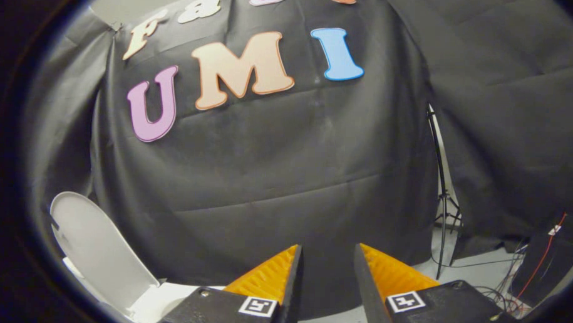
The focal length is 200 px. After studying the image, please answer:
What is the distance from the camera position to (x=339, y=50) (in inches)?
25.30

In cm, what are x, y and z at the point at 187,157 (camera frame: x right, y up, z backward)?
(-35.8, 1.3, -65.8)

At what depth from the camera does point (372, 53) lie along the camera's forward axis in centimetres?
64.7

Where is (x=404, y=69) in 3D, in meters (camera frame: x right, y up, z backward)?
(0.490, 0.467, -0.676)

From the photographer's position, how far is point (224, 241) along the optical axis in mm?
675

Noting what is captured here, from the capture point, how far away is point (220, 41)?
2.070 feet

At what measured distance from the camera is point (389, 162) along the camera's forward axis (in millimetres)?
680

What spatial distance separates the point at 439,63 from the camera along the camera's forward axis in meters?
0.607

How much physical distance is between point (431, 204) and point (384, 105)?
654mm

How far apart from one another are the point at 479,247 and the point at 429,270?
1.258 feet

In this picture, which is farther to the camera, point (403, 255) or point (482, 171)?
point (403, 255)

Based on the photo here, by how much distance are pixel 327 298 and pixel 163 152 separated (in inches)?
38.11

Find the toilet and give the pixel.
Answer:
[166, 298]

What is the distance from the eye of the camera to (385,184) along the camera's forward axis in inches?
27.08

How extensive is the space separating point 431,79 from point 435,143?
0.369 m

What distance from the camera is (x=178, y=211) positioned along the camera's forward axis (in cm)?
66.7
